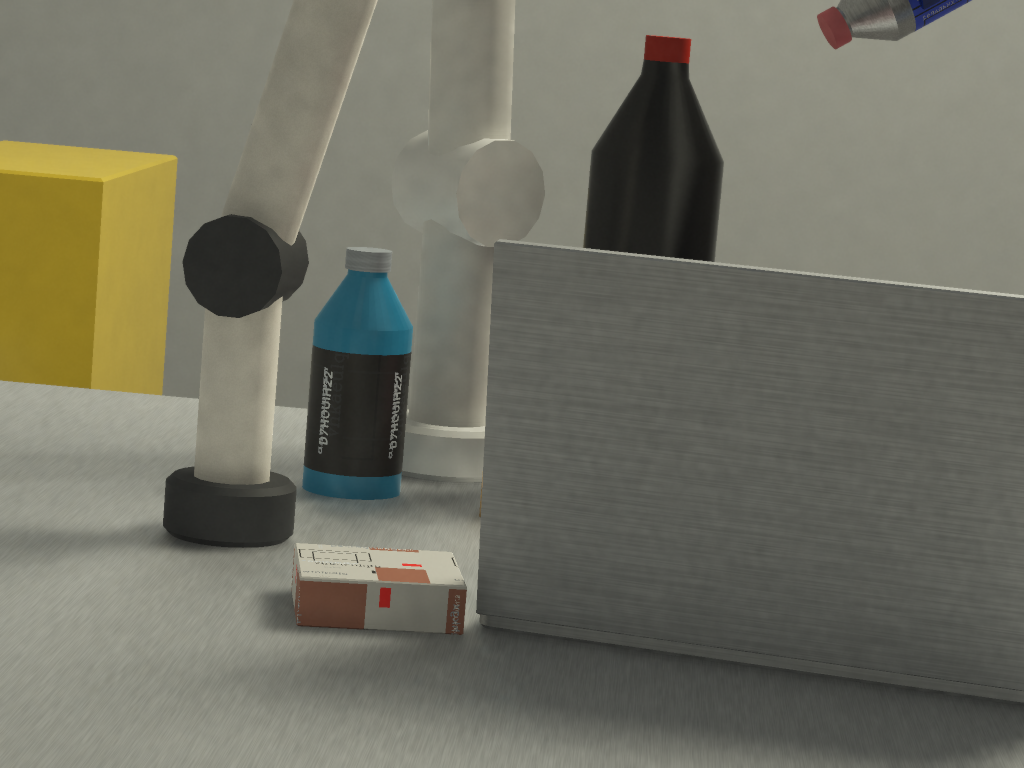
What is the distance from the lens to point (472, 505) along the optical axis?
1.755m

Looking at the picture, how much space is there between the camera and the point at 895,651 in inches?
53.69

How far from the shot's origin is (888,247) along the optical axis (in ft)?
16.494

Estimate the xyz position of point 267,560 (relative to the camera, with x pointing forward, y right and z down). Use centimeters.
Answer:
(154.2, -14.0, 10.1)

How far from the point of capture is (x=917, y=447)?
1.334 meters

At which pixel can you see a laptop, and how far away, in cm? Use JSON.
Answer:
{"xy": [756, 468], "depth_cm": 135.8}

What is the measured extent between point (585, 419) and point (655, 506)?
0.188 ft

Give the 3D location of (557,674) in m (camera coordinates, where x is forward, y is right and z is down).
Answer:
(1.341, 0.023, 0.145)

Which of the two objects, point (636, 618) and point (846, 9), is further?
point (846, 9)

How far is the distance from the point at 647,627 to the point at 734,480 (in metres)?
0.094

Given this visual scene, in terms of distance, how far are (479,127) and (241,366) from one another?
1.068 feet

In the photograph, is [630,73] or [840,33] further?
[630,73]

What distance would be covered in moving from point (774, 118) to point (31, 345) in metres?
2.155

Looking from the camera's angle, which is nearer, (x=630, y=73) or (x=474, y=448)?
(x=474, y=448)

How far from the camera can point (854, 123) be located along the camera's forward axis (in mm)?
5001

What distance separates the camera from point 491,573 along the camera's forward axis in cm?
141.1

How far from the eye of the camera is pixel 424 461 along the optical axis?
71.96 inches

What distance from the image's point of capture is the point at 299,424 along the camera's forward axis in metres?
2.010
